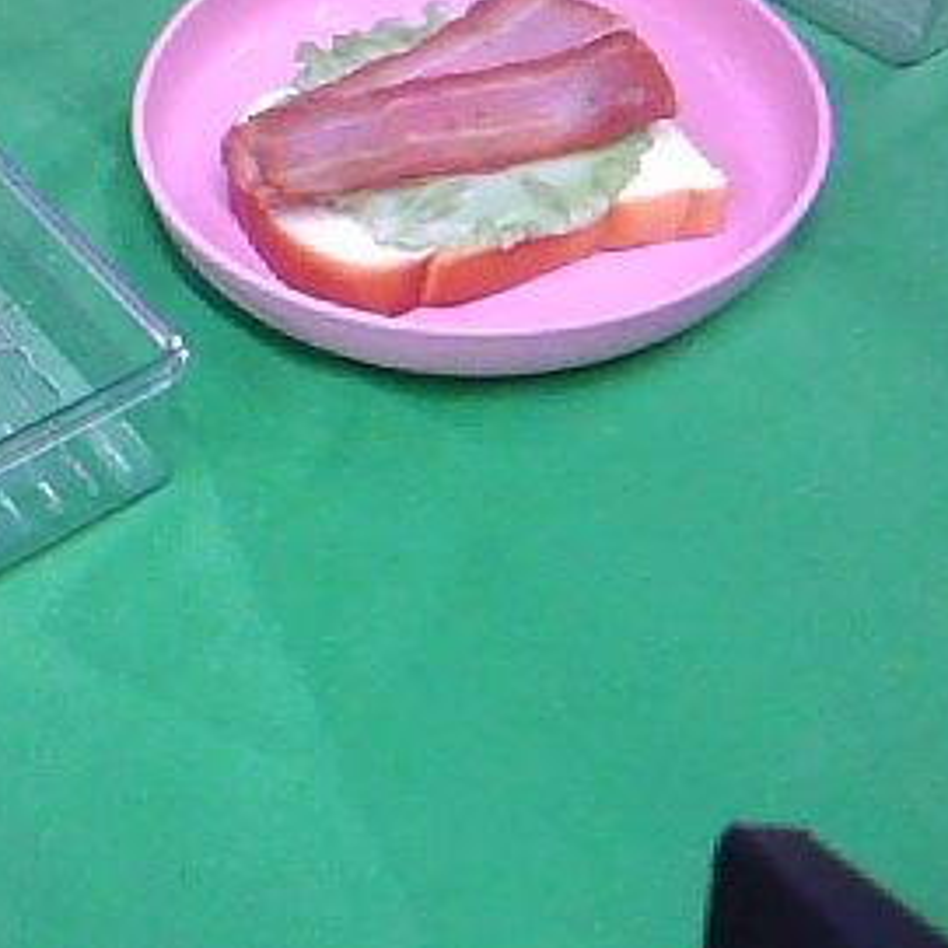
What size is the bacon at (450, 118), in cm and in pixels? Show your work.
Real size ≈ 13.5 cm
Edge pixels: (230, 163), (665, 76)
Size in the image = √((665 − 230)² + (163 − 76)²) = 444 px
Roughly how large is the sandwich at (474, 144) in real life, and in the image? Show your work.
Real size ≈ 13.7 cm
Edge pixels: (237, 211), (671, 90)
Size in the image = √((671 − 237)² + (211 − 90)²) = 451 px
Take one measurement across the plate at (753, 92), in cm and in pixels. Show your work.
Real size ≈ 20.7 cm
Edge pixels: (134, 141), (830, 141)
Size in the image = 830 − 134 = 696 px
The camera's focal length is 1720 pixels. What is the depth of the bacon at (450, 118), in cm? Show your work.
Depth = focal length × real size ÷ size in the image = 1720 × 13.5 ÷ 444 = 52.3 cm
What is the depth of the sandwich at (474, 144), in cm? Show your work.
Depth = focal length × real size ÷ size in the image = 1720 × 13.7 ÷ 451 = 52.2 cm
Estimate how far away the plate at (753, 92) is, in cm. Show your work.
Depth = focal length × real size ÷ size in the image = 1720 × 20.7 ÷ 696 = 51.2 cm
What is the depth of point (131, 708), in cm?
42.6
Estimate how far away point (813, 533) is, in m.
0.454
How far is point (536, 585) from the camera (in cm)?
44.6
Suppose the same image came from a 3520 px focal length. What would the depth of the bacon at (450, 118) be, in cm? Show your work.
Depth = focal length × real size ÷ size in the image = 3520 × 13.5 ÷ 444 = 107.0 cm
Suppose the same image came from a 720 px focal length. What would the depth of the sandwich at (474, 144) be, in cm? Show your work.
Depth = focal length × real size ÷ size in the image = 720 × 13.7 ÷ 451 = 21.9 cm
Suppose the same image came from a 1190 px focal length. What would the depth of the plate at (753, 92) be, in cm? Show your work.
Depth = focal length × real size ÷ size in the image = 1190 × 20.7 ÷ 696 = 35.4 cm
